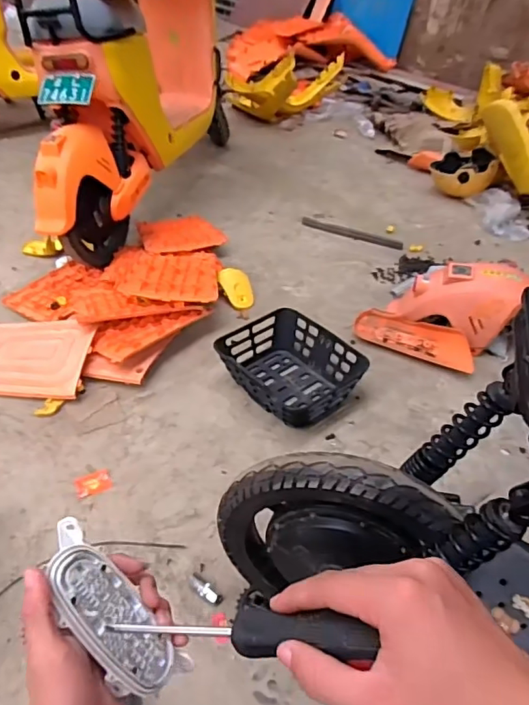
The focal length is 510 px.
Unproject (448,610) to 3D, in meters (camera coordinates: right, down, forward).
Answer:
(0.088, 0.124, 0.236)

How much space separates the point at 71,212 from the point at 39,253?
396 millimetres

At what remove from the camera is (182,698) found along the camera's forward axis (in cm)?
75.5

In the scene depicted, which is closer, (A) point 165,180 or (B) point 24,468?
(B) point 24,468

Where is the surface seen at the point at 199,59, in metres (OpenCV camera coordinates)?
(-0.261, -1.151, 2.136)

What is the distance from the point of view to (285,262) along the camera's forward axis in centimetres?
184.9

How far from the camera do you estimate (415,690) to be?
22.5cm

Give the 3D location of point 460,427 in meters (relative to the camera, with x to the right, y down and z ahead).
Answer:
(0.258, 0.100, 0.670)

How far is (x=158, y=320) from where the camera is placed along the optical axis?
1.430m

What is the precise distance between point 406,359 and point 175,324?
63.9cm

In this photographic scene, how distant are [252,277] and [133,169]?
503 millimetres

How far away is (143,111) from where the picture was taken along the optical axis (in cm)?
174.7

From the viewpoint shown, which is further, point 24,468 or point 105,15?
point 105,15

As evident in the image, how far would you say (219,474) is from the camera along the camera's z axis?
1102 mm

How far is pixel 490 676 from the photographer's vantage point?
224 millimetres

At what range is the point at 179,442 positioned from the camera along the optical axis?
1184 millimetres

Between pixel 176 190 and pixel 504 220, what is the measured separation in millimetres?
1340

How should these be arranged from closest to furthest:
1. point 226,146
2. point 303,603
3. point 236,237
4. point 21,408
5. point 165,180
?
point 303,603
point 21,408
point 236,237
point 165,180
point 226,146

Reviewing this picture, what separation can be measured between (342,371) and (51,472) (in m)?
0.727

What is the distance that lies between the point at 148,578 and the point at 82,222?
1408 millimetres

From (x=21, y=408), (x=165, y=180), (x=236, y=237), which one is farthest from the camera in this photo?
(x=165, y=180)

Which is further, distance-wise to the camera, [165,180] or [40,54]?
[165,180]

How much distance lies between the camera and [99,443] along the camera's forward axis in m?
1.167
